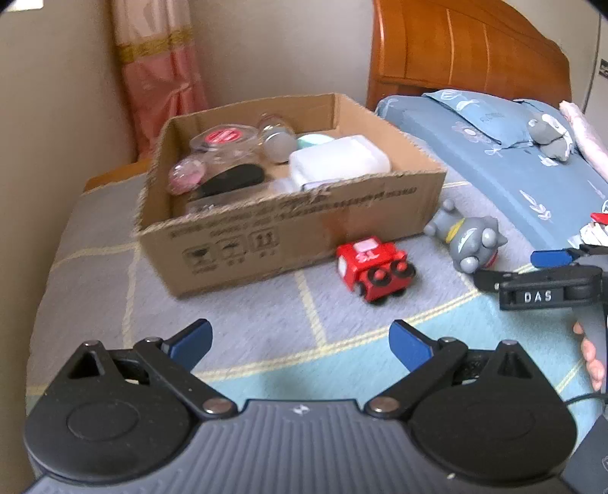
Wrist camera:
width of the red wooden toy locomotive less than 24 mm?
No.
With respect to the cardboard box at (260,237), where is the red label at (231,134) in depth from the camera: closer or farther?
Farther.
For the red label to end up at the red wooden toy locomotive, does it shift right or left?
Right.
